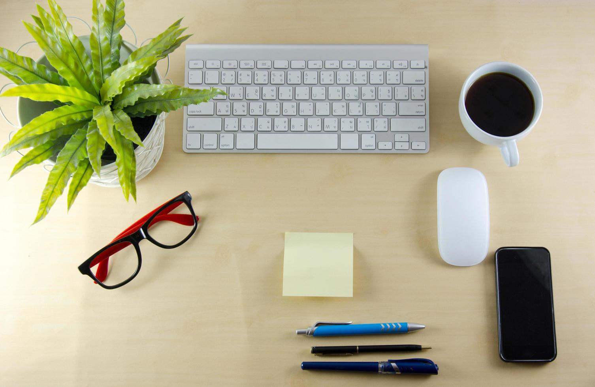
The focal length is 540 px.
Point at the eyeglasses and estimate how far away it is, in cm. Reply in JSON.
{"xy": [127, 242], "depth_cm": 61.0}
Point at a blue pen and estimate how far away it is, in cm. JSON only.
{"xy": [378, 367], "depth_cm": 58.7}
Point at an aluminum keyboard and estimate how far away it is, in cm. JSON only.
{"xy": [309, 98], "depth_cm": 63.2}
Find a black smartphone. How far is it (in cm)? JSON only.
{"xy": [525, 304], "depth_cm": 59.3}
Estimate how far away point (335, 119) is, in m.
0.628
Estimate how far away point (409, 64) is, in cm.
63.4
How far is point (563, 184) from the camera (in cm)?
62.4
